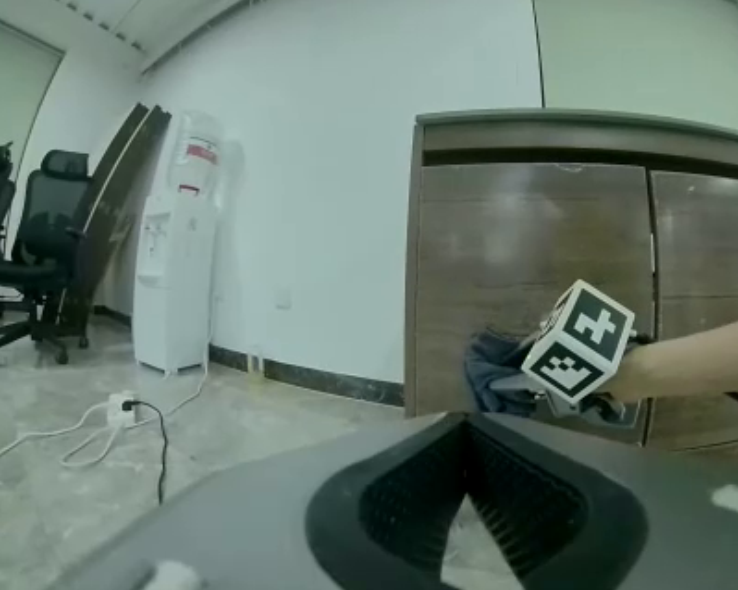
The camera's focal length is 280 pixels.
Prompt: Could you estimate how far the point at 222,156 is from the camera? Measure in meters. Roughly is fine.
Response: 1.43 m or so.

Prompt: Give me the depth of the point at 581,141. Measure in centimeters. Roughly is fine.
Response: It's 29 cm away.

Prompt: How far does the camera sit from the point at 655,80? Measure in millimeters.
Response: Close to 578 mm.

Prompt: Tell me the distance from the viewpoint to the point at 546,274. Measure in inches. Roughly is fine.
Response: Estimated at 13 in.

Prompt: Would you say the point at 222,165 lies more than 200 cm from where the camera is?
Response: nope

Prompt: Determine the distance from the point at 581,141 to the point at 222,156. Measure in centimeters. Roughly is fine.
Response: Roughly 168 cm.

